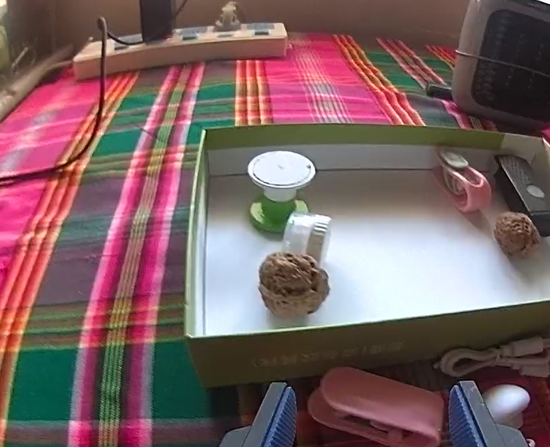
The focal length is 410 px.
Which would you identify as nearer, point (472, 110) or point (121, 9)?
point (472, 110)

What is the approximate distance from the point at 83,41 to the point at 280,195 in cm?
57.6

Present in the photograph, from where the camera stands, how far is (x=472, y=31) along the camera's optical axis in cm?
30.6

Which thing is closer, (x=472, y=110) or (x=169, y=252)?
(x=169, y=252)

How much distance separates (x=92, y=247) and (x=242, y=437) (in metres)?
0.17

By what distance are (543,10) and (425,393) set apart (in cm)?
33.9

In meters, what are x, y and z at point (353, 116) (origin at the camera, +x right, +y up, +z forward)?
(0.061, 0.090, 0.329)

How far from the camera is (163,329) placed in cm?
17.7

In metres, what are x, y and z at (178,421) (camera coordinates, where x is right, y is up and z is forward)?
(-0.041, -0.075, 0.145)

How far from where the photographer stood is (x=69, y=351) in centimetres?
16.9

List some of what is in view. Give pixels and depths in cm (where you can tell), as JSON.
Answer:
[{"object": "green box", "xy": [372, 355], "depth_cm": 14.7}, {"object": "pink clip", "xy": [378, 415], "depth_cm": 12.2}, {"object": "white cable", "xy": [505, 358]}]

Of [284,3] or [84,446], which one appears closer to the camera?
[84,446]

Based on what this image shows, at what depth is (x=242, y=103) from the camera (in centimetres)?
34.6

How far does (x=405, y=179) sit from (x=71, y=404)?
23.0 centimetres

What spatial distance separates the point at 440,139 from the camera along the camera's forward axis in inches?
9.94

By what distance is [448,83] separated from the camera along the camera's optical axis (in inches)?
16.71

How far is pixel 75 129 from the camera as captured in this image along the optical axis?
32.8 cm

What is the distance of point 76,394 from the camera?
153 millimetres
